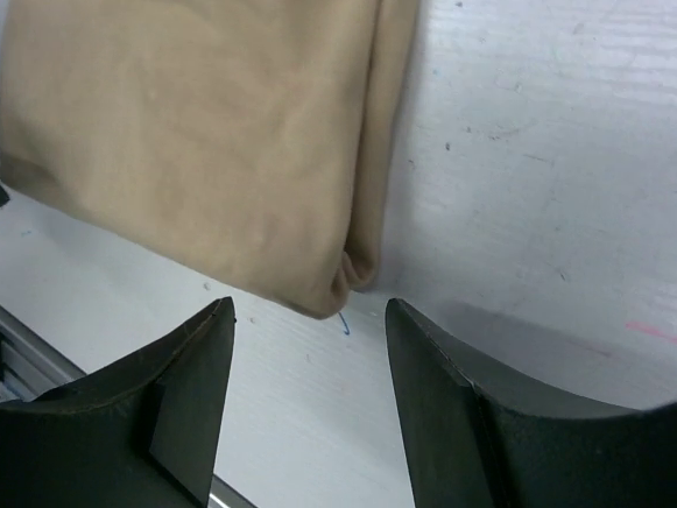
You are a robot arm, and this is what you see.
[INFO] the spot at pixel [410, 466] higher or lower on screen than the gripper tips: lower
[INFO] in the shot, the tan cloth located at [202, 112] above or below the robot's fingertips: above
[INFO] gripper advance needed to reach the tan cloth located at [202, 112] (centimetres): 7.5
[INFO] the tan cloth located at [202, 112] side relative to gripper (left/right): left
